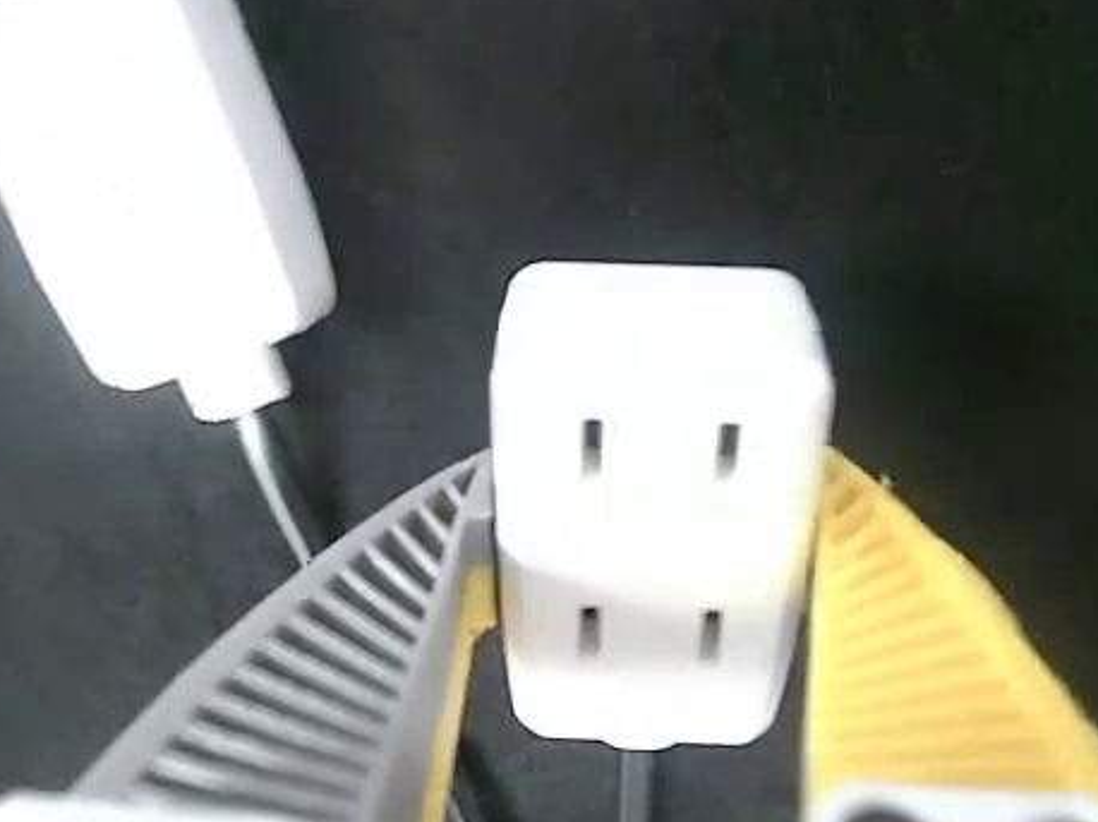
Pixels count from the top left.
What would you say the width of the white socket block at (658, 391) is?
[1] 1.6 cm
[2] 3.1 cm
[3] 0.8 cm
=> [2]
Which has the larger distance to the camera, the white socket block at (658, 391) or the white plug at (111, 89)?
[1] the white socket block
[2] the white plug
=> [2]
What length does the white socket block at (658, 391) have?
[1] 7.6 cm
[2] 5.3 cm
=> [2]
